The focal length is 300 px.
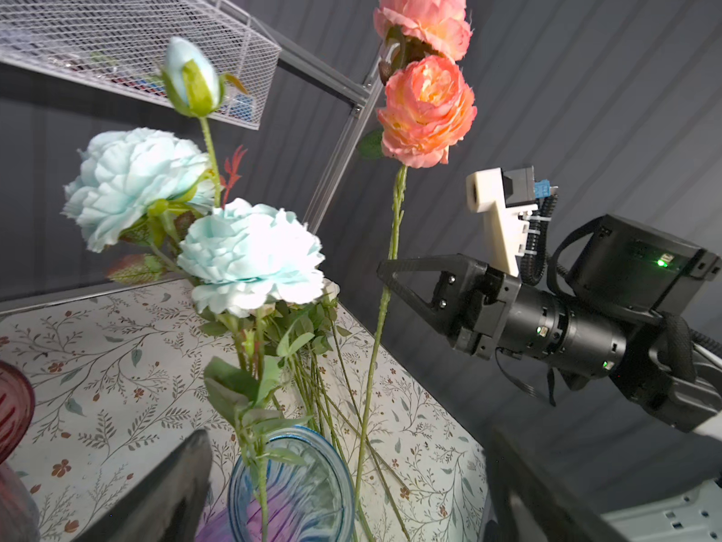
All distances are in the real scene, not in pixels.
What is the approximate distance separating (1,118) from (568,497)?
0.566m

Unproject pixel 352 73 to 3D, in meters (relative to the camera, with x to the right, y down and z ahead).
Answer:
(-0.021, -0.426, 0.701)

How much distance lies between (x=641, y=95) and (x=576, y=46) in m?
0.135

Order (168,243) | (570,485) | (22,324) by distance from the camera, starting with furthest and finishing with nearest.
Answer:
(570,485), (22,324), (168,243)

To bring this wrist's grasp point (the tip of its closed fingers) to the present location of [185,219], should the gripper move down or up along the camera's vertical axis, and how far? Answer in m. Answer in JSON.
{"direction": "up", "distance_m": 0.077}

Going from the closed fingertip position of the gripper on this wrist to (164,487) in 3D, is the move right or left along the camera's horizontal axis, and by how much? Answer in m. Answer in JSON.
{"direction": "left", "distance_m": 0.041}

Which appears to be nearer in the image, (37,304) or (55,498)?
(55,498)

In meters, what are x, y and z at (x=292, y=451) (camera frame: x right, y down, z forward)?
(-0.061, 0.148, 0.264)

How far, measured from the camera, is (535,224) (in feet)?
0.865

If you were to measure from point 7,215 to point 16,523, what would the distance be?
359 millimetres

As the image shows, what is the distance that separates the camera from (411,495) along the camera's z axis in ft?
1.723

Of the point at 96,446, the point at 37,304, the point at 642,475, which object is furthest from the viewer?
the point at 642,475

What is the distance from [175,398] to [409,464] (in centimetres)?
42.1

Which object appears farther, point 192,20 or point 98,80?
point 192,20

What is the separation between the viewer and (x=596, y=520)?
0.208 ft

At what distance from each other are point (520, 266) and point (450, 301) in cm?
7.3

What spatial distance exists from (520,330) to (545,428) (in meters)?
0.595

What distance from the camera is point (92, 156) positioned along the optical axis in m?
0.132

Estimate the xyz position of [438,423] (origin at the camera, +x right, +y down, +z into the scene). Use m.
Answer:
(0.172, 0.320, 0.689)

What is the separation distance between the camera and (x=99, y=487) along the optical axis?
1.091ft

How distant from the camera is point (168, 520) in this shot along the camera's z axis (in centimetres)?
7.0

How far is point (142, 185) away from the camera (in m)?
0.140

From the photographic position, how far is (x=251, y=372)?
0.619ft

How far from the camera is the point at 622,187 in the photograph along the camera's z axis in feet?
1.856

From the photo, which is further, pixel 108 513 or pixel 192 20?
pixel 192 20

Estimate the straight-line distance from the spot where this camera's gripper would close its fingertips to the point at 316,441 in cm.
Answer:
20.4

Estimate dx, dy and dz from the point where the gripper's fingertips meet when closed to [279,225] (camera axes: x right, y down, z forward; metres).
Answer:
(-0.039, -0.073, 0.067)
